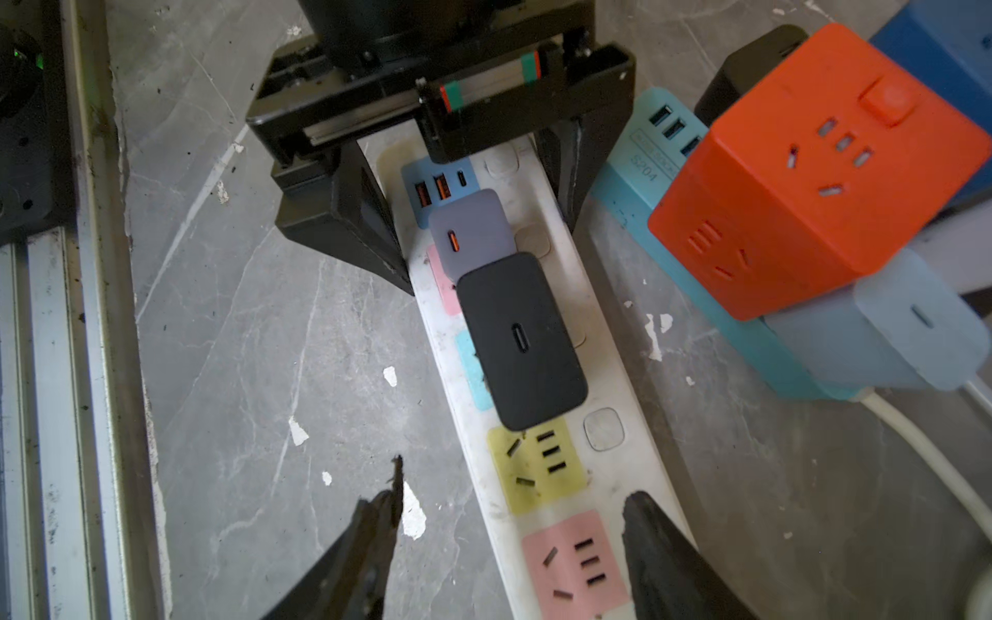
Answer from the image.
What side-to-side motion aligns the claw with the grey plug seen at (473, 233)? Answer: Left by 13 mm
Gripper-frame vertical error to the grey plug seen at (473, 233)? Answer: Up by 54 mm
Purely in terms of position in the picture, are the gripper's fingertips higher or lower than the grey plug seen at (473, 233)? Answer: Lower
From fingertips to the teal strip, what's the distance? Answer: 152 mm
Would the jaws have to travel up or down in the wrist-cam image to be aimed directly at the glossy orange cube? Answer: Up
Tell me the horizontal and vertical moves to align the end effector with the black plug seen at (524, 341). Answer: Right by 5 mm, up by 33 mm
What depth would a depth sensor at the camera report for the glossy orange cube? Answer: 99 mm
